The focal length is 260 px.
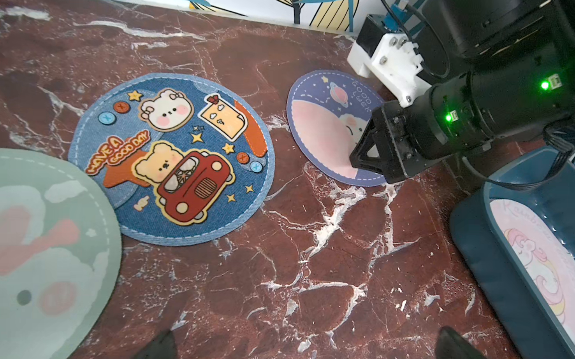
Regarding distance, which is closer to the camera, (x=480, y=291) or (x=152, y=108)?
(x=152, y=108)

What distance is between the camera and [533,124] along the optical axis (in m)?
0.167

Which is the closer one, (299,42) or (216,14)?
(216,14)

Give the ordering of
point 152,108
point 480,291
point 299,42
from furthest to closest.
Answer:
point 299,42, point 480,291, point 152,108

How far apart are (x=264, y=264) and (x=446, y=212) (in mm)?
260

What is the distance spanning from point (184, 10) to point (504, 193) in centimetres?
53.0

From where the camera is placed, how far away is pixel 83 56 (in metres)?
0.286

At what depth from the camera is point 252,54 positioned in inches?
14.19

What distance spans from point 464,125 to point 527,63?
1.96 inches

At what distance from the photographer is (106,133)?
10.06 inches

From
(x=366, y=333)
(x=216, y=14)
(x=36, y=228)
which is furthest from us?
(x=216, y=14)

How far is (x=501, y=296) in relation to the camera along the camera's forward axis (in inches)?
10.74

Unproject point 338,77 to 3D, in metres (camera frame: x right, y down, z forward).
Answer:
(0.077, -0.141, 0.392)

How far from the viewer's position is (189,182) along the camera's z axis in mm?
258

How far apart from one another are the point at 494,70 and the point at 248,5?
0.353 m

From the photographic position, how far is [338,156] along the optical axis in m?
0.326

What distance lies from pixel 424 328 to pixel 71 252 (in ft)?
1.074

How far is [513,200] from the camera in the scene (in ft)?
1.241

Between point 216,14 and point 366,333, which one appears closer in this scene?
point 366,333

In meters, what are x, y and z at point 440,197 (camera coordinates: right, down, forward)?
(0.216, 0.024, 0.352)

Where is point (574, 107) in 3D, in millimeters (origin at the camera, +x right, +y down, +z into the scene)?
(171, -40, 145)

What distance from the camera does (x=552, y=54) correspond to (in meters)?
0.147
